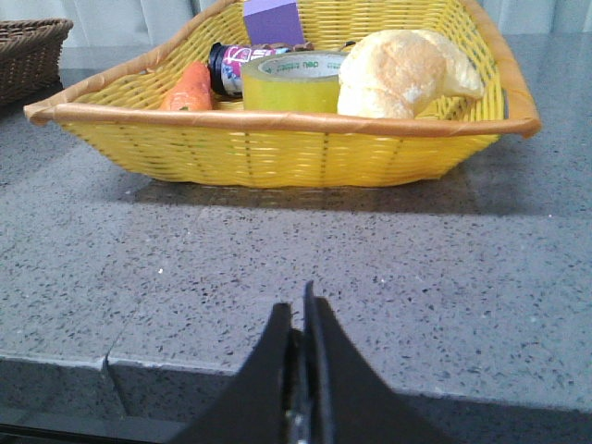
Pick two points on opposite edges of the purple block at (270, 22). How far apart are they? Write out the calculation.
True span: about 6.0 cm
Opposite edges: (245, 22), (300, 22)
Span in pixels = 300 - 245 = 55 px
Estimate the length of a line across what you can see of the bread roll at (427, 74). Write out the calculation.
True span: about 8.9 cm
Opposite edges: (339, 74), (478, 74)
Span in pixels = 478 - 339 = 139 px
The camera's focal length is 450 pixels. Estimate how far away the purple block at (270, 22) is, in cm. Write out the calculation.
Depth = focal length * true span / span in pixels = 450 * 6.0 / 55 = 49.1 cm
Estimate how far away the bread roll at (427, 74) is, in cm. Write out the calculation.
Depth = focal length * true span / span in pixels = 450 * 8.9 / 139 = 28.8 cm
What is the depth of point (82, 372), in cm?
19.4
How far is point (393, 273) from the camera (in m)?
0.229
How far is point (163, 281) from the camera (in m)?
0.235
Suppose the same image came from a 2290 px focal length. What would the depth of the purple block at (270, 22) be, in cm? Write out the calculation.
Depth = focal length * true span / span in pixels = 2290 * 6.0 / 55 = 249.8 cm
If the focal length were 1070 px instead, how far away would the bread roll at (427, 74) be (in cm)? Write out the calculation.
Depth = focal length * true span / span in pixels = 1070 * 8.9 / 139 = 68.5 cm
